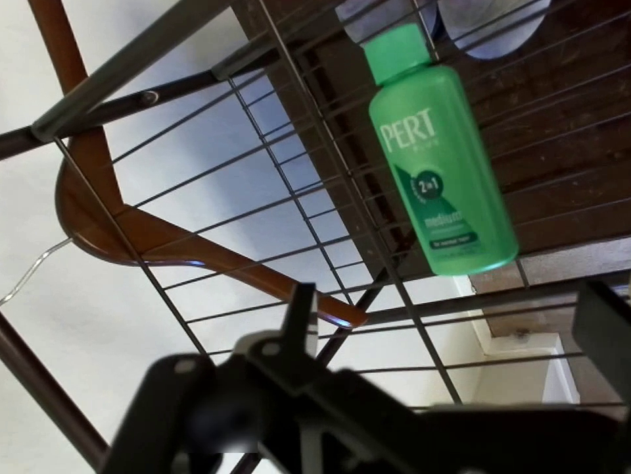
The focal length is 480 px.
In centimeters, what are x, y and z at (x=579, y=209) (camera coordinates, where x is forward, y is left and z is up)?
(49.8, -28.5, 3.0)

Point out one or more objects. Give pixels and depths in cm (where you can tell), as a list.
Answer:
- end rail [24,369]: 29.4 cm
- wooden hanger [85,220]
- green bottle [444,170]

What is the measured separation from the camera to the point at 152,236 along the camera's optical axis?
36.1 cm

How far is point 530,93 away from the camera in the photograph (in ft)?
1.516

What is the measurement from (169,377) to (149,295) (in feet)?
2.030

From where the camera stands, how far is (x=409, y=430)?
8.0cm

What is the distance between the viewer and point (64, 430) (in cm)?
30.6

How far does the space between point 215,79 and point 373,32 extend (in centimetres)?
15.4

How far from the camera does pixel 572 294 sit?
1.266 ft

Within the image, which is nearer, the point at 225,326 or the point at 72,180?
the point at 72,180

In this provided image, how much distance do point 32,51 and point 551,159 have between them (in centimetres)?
63.1

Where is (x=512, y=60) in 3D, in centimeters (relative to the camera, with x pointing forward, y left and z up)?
(45.2, -19.0, 17.1)

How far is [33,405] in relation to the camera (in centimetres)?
57.5

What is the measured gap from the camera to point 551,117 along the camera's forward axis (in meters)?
0.465

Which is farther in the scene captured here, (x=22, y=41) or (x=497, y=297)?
(x=22, y=41)

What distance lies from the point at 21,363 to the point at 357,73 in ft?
1.376

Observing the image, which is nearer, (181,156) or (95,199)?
(95,199)

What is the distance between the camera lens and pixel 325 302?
44.6 cm
